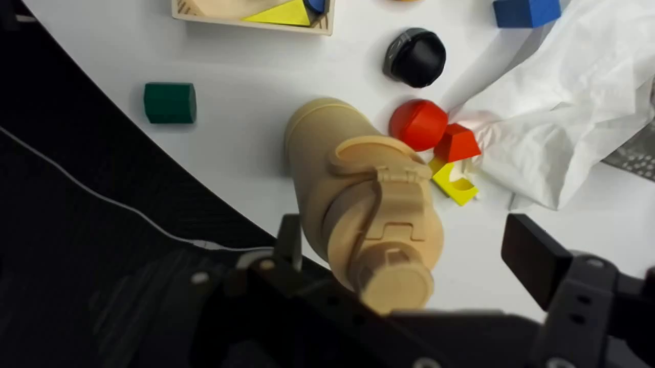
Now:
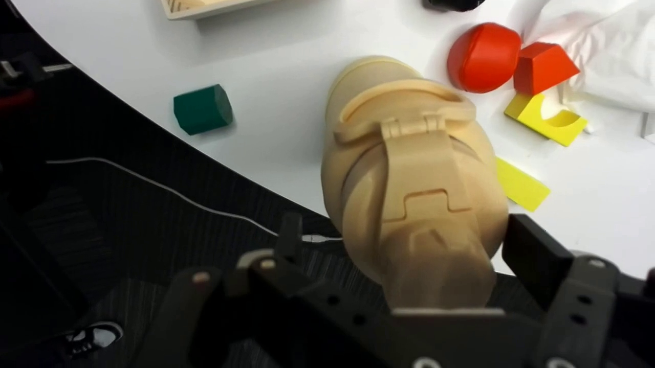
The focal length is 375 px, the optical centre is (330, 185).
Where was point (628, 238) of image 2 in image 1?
[486, 284]
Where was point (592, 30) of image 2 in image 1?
[493, 126]
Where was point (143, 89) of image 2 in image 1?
[110, 66]
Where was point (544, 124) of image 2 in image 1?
[449, 186]
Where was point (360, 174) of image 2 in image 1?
[352, 200]
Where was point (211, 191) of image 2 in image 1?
[104, 175]
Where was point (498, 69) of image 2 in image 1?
[429, 137]
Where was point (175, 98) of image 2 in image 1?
[147, 84]
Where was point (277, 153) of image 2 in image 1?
[229, 159]
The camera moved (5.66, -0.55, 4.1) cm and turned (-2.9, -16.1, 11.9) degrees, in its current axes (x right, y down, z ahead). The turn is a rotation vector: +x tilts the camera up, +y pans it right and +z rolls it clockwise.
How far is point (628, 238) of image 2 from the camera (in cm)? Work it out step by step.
In image 1: (486, 284)
Lens distortion: small
Without the rotation = (486, 284) rotated by (2.9, 16.1, -11.9) degrees = (647, 228)
Shift in x = 647 − 628 = 19 px
Pixels from centre = 647 − 330 = 317 px
Depth = (focal length × move right − pixels from centre × move ahead) / shift = (375 × 5.66 − 317 × 4.1) / 19 = (2122.5 − 1299.7) / 19 = 822.8 / 19 = 43.3 cm
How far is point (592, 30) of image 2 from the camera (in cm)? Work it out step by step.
In image 1: (493, 126)
Lens distortion: small
Without the rotation = (493, 126) rotated by (2.9, 16.1, -11.9) degrees = (620, 42)
Shift in x = 620 − 592 = 28 px
Pixels from centre = 620 − 330 = 290 px
Depth = (focal length × move right − pixels from centre × move ahead) / shift = (375 × 5.66 − 290 × 4.1) / 28 = (2122.5 − 1189) / 28 = 933.5 / 28 = 33.3 cm
